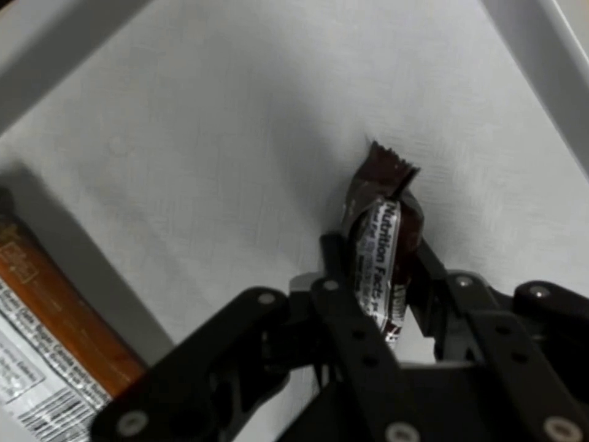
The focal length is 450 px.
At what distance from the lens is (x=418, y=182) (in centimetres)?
16.6

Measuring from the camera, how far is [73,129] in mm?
158

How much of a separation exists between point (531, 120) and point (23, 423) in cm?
21.0

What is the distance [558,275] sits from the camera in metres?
0.177

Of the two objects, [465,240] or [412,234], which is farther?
[465,240]

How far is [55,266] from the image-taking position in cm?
16.7

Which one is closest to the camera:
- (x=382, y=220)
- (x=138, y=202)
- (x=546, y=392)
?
(x=546, y=392)

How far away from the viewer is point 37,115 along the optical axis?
6.15 inches

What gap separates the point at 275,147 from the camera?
161 millimetres

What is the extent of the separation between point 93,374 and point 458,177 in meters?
0.148

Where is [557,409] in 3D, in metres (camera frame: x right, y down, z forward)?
(0.043, 0.031, 0.074)

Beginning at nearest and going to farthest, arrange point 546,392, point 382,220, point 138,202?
point 546,392
point 382,220
point 138,202

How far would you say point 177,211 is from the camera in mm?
166

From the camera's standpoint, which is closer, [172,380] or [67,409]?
[172,380]

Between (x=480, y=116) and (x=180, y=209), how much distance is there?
0.374 feet

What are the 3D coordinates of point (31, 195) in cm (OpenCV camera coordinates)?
(-9.7, -0.9, 16.4)

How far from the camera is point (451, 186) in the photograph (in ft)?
0.546

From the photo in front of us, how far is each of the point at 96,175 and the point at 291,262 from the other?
7.9 cm

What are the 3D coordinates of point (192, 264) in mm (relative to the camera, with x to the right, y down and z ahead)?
(-39, 17, 172)

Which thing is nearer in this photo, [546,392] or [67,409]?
[546,392]

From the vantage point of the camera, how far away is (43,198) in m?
0.164

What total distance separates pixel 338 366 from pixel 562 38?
0.126 metres

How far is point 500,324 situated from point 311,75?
0.328 feet
